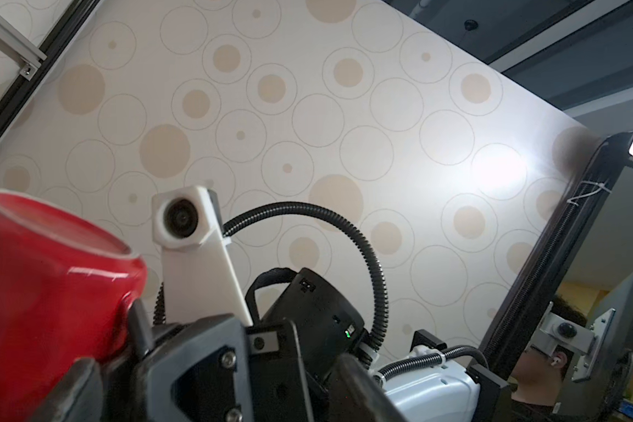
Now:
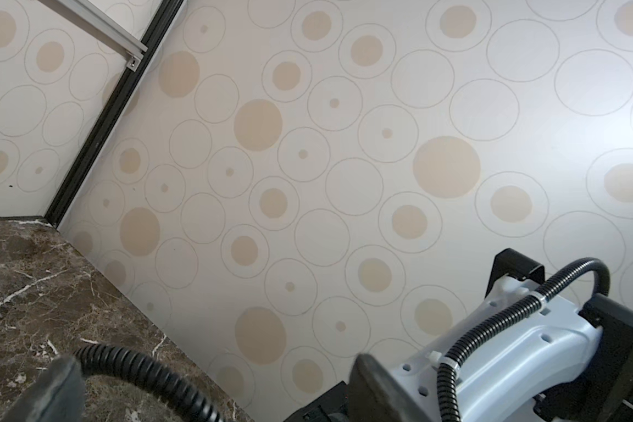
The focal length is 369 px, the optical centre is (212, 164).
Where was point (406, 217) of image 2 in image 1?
[301, 249]
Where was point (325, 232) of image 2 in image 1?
hidden
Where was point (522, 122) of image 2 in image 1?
[395, 166]
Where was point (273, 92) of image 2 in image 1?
[182, 118]
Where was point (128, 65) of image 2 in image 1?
[22, 73]
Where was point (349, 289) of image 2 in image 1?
hidden
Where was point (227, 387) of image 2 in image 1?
out of view
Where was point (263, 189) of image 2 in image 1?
hidden
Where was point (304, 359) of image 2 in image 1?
hidden
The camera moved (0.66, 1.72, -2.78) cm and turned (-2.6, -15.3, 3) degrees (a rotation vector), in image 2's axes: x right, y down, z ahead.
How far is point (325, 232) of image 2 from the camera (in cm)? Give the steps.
Same point in image 1: hidden, so can't triangulate
Estimated depth: about 71.9 cm
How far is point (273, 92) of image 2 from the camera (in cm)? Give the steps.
Same point in image 1: (182, 118)
Lens distortion: small
Corrected for the turn = (182, 118) rotated by (2.6, 15.3, -3) degrees = (279, 99)
Parallax in y = 99 - 92 = 7 px, too small to triangulate
Estimated depth: about 77.6 cm
